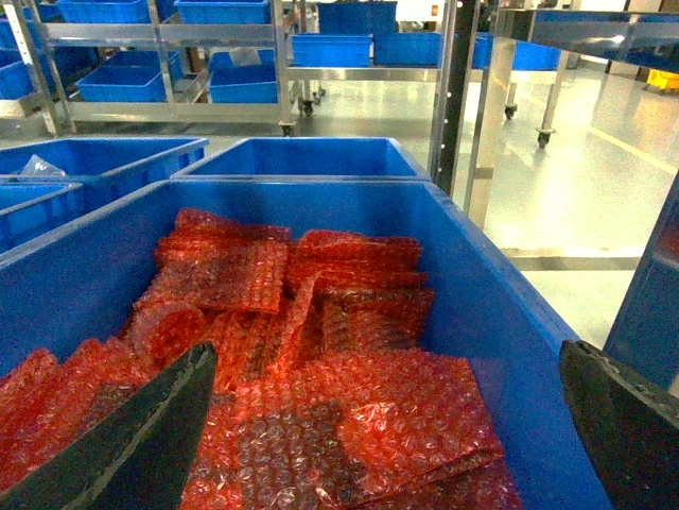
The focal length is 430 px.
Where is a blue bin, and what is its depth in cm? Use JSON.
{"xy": [256, 158], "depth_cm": 97.7}
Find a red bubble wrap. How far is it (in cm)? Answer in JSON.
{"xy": [166, 329], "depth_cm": 33.7}
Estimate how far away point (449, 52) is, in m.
0.73
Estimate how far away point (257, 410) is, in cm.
26.8
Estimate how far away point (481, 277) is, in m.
0.30
